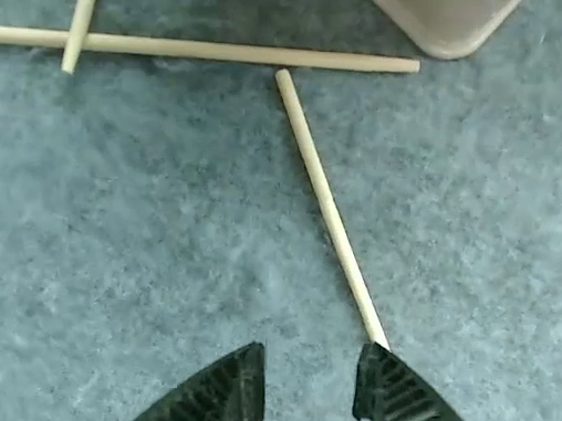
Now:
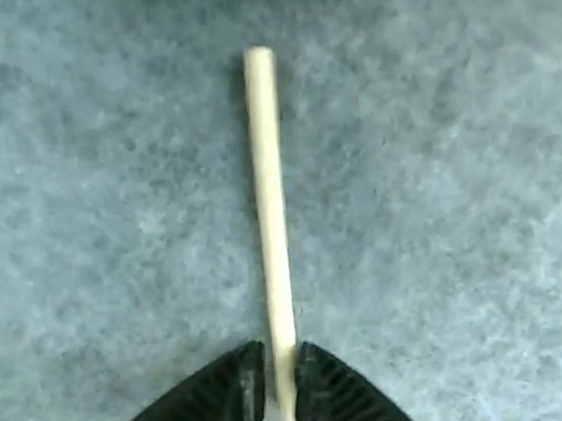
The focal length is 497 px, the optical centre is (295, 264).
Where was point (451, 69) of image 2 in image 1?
[352, 122]
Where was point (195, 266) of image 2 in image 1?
[212, 237]
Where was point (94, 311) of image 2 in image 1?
[148, 269]
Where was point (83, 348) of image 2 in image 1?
[139, 296]
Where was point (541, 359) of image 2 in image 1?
[429, 290]
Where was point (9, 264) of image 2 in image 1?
[96, 241]
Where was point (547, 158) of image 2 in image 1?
[410, 167]
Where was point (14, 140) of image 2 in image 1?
[108, 166]
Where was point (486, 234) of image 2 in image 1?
[384, 212]
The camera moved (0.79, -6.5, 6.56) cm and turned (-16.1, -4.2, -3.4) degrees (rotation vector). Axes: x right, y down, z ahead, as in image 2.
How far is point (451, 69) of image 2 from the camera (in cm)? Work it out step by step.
In image 1: (352, 122)
Lens distortion: small
Corrected for the turn = (352, 122) rotated by (16.1, 4.2, 3.4) degrees = (414, -45)
Disparity in y = -45 − 69 = -114 px
Pixels from centre = -45 − 264 = -309 px
Depth = (focal length × move down − pixels from centre × move ahead) ÷ disparity = (497 × (-6.5) − (-309) × 6.56) ÷ (-114) = (-3230.5 − (-2027.04)) ÷ (-114) = -1203.46 ÷ (-114) = 10.6 cm
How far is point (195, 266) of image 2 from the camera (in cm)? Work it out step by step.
In image 1: (212, 237)
Lens distortion: small
Corrected for the turn = (212, 237) rotated by (16.1, 4.2, 3.4) degrees = (252, 88)
Disparity in y = 88 − 266 = -178 px
Pixels from centre = 88 − 264 = -176 px
Depth = (focal length × move down − pixels from centre × move ahead) ÷ disparity = (497 × (-6.5) − (-176) × 6.56) ÷ (-178) = (-3230.5 − (-1154.56)) ÷ (-178) = -2075.94 ÷ (-178) = 11.7 cm
